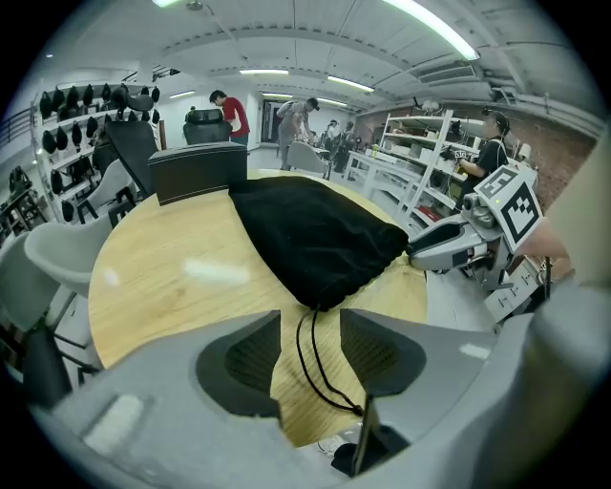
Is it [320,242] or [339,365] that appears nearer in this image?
[339,365]

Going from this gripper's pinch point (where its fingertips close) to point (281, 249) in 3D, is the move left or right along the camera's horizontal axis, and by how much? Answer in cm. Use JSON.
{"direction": "left", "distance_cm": 3.9}

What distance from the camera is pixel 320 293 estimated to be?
0.416 ft

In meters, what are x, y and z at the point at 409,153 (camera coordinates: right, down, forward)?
(2.021, -1.749, 2.275)

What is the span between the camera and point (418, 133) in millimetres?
2371

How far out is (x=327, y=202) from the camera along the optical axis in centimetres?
28.7

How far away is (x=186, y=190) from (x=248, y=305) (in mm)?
281

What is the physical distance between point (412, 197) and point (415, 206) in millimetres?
195

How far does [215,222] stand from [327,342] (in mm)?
223

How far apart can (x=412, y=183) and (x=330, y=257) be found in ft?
5.48

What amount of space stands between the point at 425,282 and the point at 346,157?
477.2 cm

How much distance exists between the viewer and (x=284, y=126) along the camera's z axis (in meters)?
2.20

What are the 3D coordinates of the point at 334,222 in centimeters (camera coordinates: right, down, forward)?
(4.3, -3.0, 22.7)

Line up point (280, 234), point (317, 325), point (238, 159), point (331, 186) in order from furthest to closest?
point (331, 186), point (238, 159), point (280, 234), point (317, 325)

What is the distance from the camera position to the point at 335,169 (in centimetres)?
437.2

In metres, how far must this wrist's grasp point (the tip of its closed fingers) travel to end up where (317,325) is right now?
0.02

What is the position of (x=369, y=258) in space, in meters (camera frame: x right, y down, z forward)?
(0.083, 0.024, 0.183)

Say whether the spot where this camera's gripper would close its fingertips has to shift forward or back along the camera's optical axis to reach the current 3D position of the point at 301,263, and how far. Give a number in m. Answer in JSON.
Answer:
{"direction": "forward", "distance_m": 0.047}

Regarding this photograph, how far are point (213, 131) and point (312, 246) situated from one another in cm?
185.7

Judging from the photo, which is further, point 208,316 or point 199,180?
point 199,180

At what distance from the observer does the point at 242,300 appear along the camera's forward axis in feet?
0.40

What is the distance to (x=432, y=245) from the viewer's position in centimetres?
16.4

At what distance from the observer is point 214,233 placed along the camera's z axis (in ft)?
0.61

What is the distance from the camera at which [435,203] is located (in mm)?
2176

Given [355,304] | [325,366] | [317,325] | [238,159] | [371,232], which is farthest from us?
[238,159]

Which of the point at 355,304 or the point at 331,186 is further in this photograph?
the point at 331,186

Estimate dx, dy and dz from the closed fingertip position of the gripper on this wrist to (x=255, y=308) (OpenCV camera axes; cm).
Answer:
(-5.6, 0.8, 1.0)
